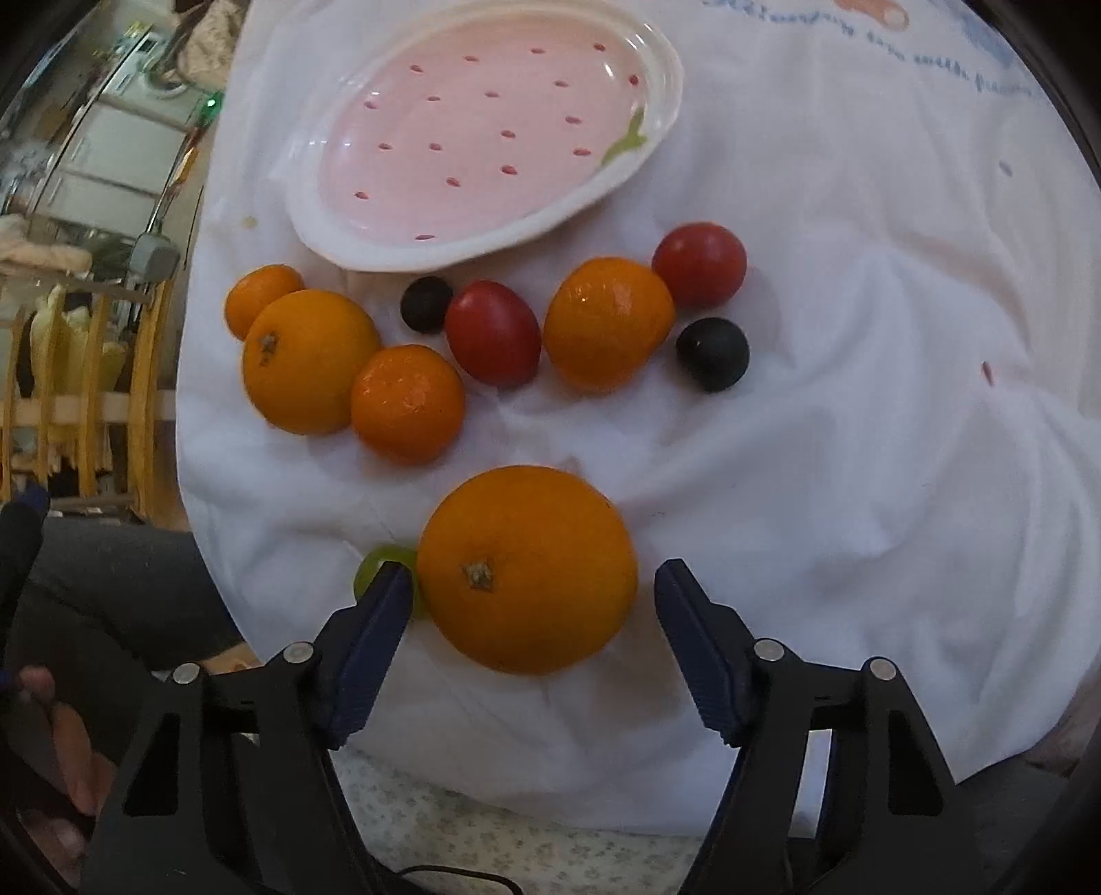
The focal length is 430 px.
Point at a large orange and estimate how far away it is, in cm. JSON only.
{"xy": [525, 557], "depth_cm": 10.3}
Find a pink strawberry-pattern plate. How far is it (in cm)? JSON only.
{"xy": [495, 119], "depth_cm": 16.1}
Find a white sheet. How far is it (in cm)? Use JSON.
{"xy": [869, 498], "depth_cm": 9.9}
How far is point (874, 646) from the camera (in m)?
0.10
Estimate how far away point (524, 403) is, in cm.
15.0
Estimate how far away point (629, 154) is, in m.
0.12
